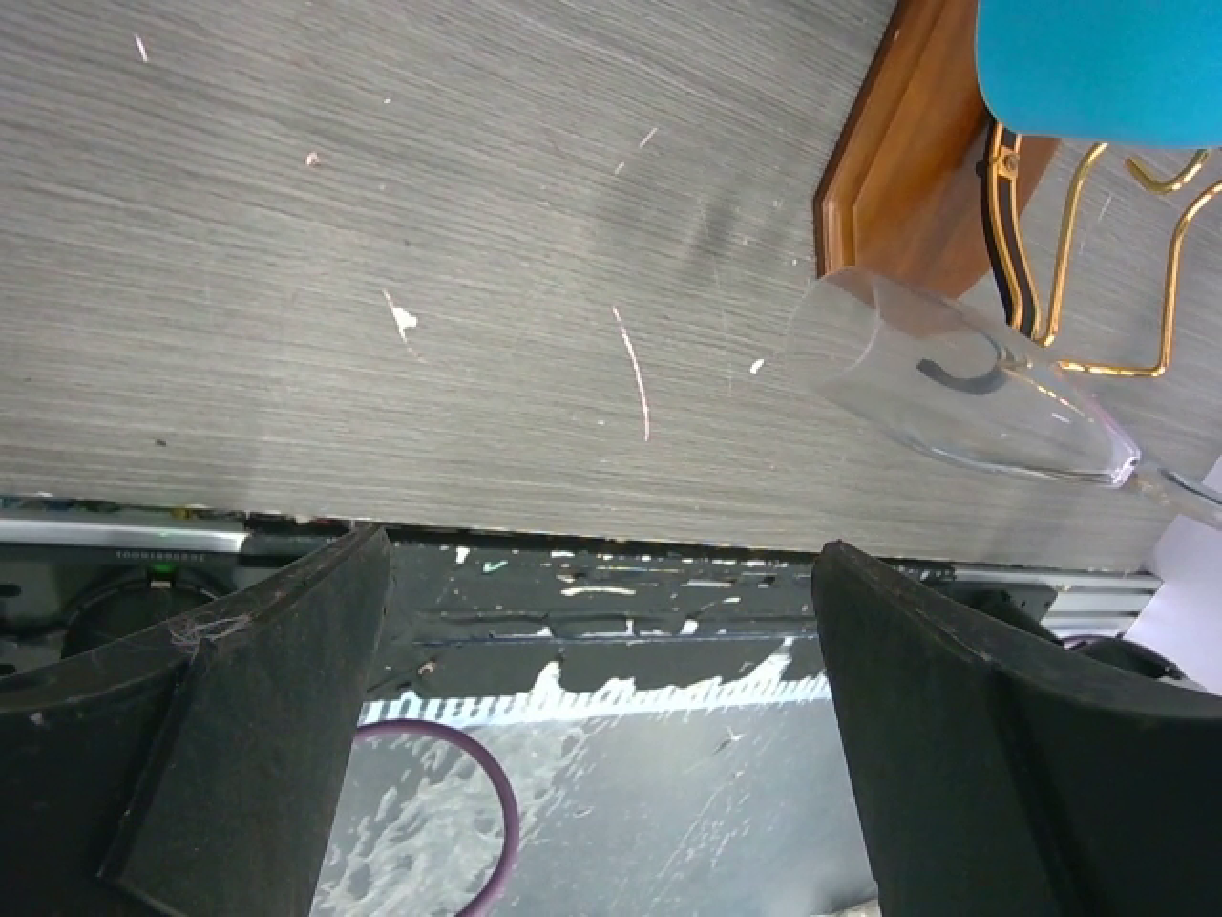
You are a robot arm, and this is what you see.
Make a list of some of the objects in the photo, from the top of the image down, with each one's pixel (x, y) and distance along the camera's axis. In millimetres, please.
1. blue plastic object: [1146, 73], 190 mm
2. wooden stand: [898, 195], 367 mm
3. white paper sheet: [1182, 621], 777 mm

